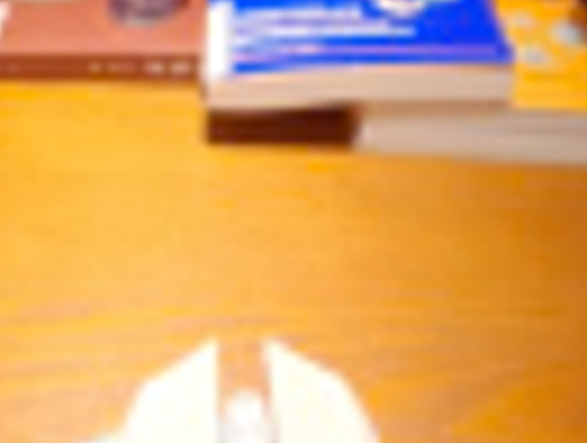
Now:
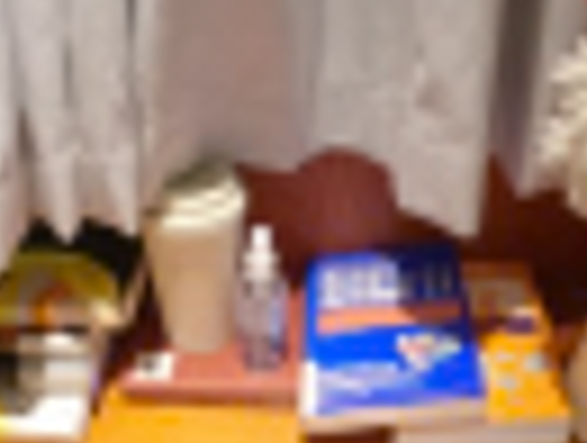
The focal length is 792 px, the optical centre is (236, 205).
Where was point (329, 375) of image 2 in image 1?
[253, 19]
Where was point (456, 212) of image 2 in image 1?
out of view
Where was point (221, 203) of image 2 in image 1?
out of view
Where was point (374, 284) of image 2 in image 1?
out of view
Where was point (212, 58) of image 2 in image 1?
out of view
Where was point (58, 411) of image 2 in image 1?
out of view
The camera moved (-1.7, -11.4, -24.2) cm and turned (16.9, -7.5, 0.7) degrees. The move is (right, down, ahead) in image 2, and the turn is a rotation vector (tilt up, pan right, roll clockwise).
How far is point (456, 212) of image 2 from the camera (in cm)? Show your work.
In image 1: out of view, so can't triangulate
Depth by eye ≈ 55.2 cm
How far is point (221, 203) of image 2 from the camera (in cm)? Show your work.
In image 1: out of view, so can't triangulate
Depth by eye ≈ 62.1 cm
